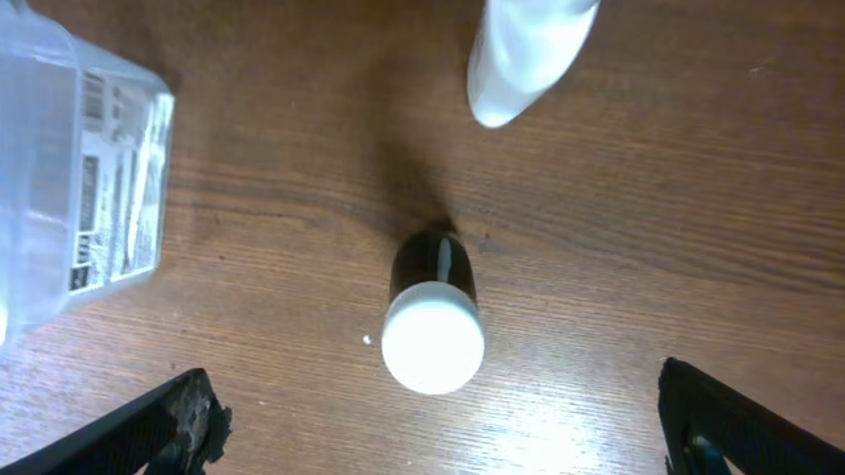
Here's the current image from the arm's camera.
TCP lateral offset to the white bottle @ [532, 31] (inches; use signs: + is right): 1.2
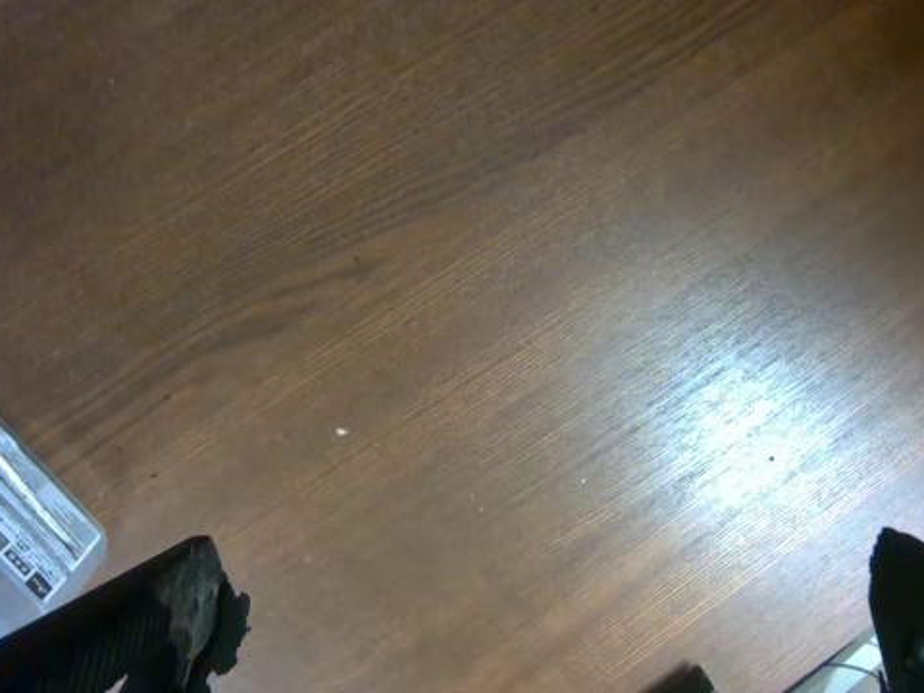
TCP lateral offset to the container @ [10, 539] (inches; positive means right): -7.9
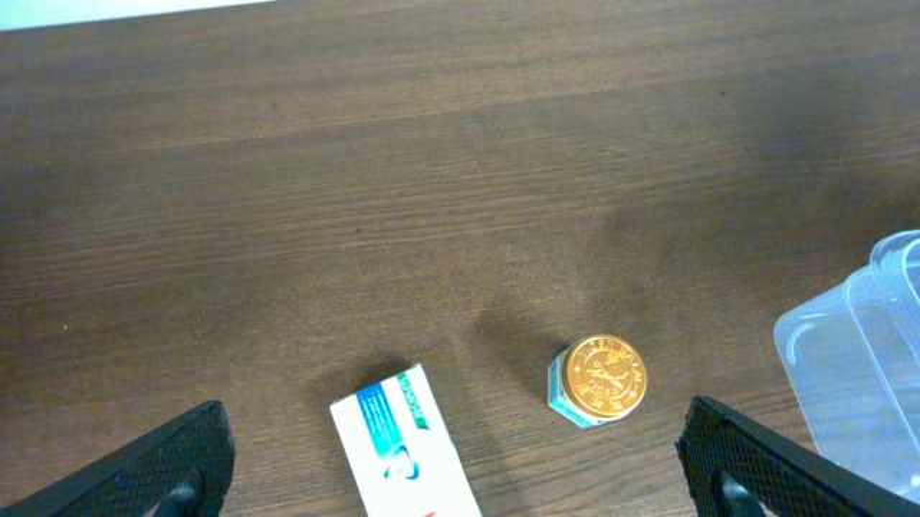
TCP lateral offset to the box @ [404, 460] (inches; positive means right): -1.1
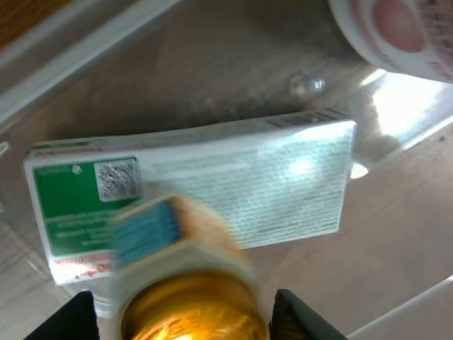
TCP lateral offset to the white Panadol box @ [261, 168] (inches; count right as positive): 1.1
